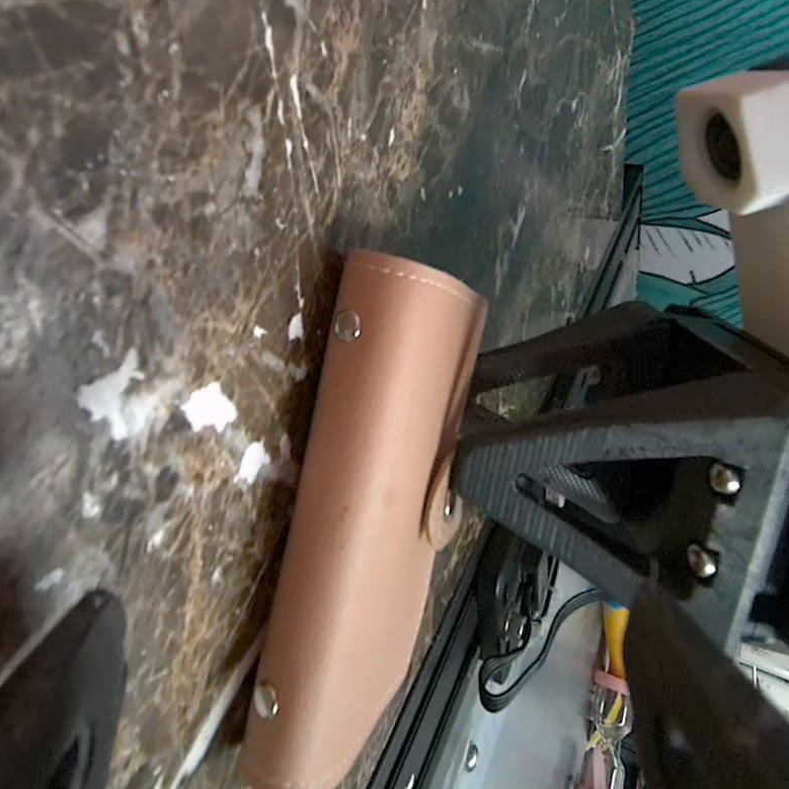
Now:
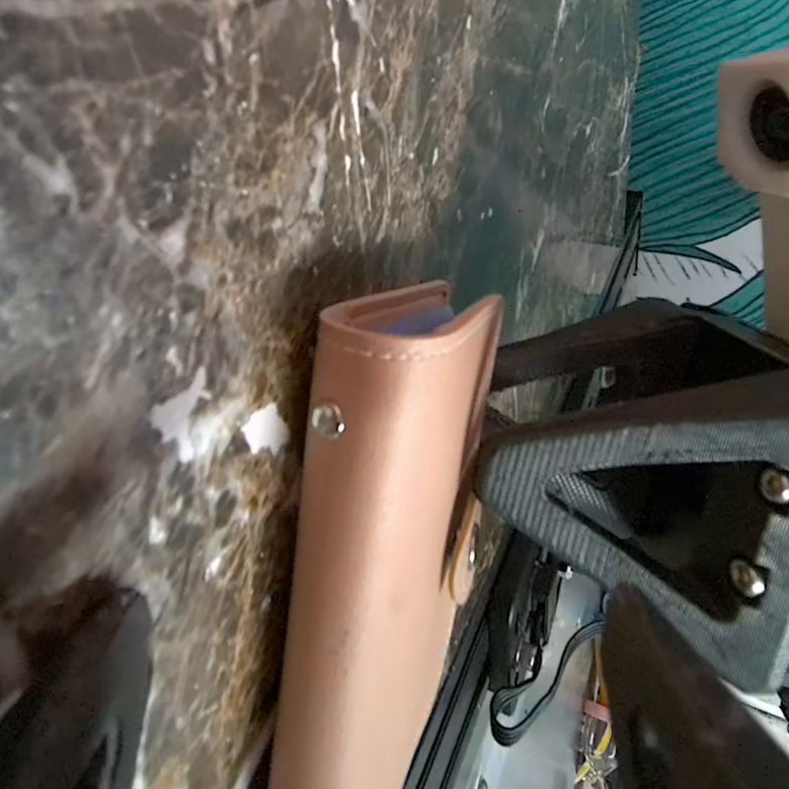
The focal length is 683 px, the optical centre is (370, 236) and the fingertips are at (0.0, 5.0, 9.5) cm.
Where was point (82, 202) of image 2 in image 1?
out of view
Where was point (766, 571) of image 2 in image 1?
[716, 554]
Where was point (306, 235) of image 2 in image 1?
[244, 219]
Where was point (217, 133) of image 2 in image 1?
[136, 122]
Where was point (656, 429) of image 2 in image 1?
[612, 430]
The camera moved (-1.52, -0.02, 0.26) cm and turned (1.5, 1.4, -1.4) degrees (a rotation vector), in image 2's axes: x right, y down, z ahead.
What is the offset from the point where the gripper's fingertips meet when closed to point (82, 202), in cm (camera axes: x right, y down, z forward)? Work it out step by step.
Same point in image 1: out of view, so can't triangulate
Depth by eye ≈ 8.2 cm
Right of the camera = (x - centre x) · depth / focal length = (82 - 370) · 8.2 / 683 = -3.5 cm
Down from the camera = (y - centre y) · depth / focal length = (202 - 236) · 8.2 / 683 = -0.4 cm
Offset = (right, down, depth) - fingertips = (-3.5, -0.4, 8.2) - (0.0, 5.0, 9.5) = (-3.5, -5.4, -1.3) cm
Between the fingers? no
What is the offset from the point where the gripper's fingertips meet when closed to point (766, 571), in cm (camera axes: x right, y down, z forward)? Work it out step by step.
Same point in image 1: (716, 554)
Lens distortion: small
With the camera's turn undone = (716, 554) rotated by (-1.5, -1.4, 1.4) degrees = (691, 580)
Parallax in x = 691 - 766 = -75 px
Pixels from centre = 691 - 370 = 321 px
Depth = (focal length · move right - pixels from centre · move ahead) / parallax = (683 · (-1.52) - 321 · 0.26) / (-75) = (-1038.16 - 83.46) / (-75) = -1121.62 / (-75) = 15.0 cm
Right of the camera ≈ 8.8 cm
Down from the camera ≈ 6.9 cm
Offset = (right, down, depth) - fingertips = (8.8, 6.9, 15.0) - (0.0, 5.0, 9.5) = (8.8, 1.9, 5.5) cm
Between the fingers? no
